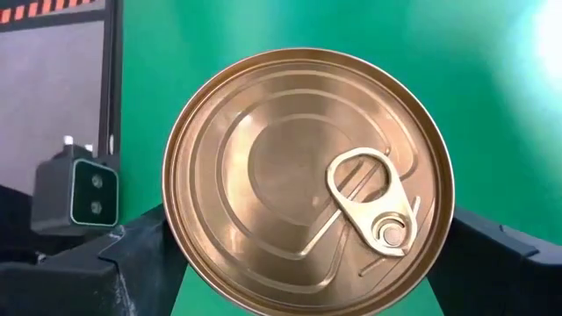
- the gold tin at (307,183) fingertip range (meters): 0.03
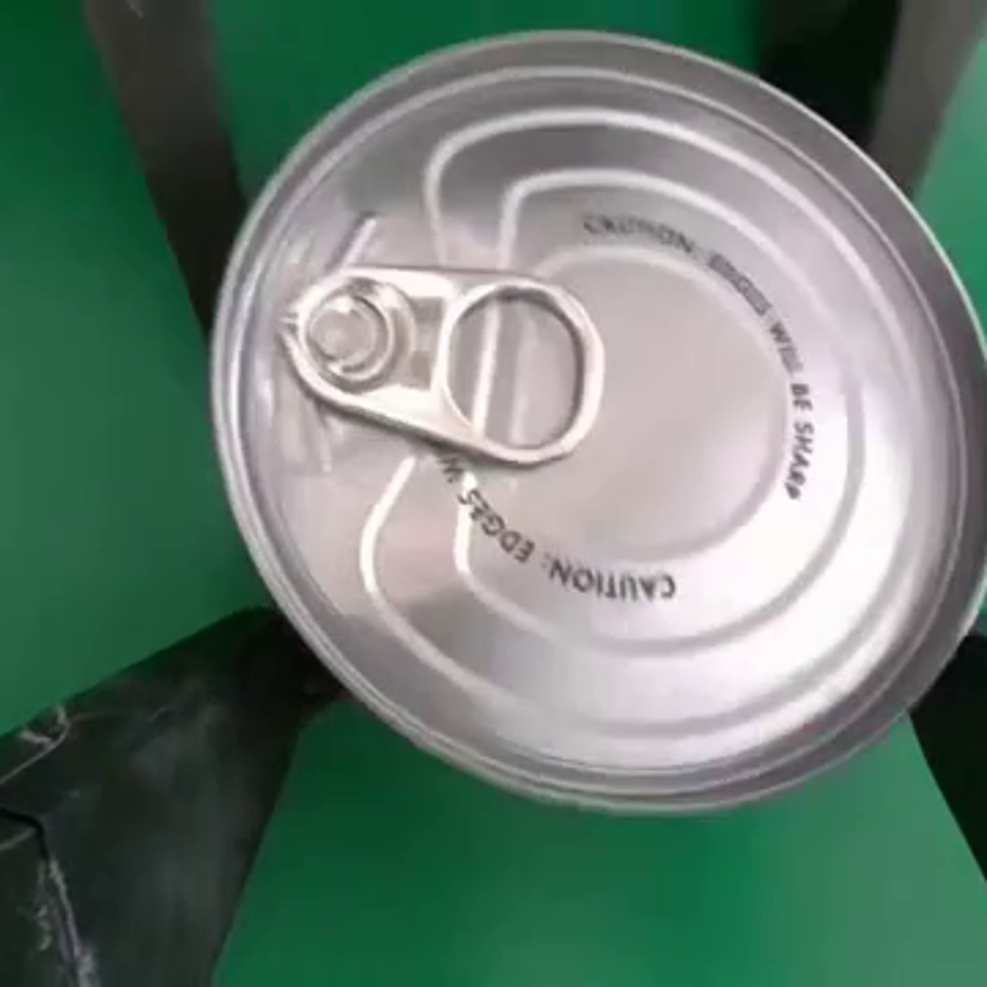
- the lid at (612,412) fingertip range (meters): 0.04
